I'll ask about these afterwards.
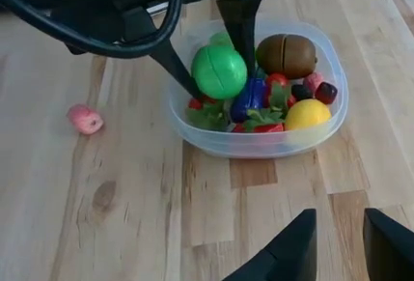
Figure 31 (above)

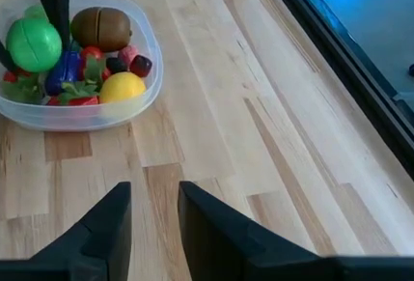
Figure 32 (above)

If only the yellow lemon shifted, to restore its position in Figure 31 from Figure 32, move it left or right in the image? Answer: Right.
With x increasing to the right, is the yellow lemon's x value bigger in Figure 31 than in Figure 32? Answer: Yes.
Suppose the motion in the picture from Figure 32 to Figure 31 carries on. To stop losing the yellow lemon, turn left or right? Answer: Right.
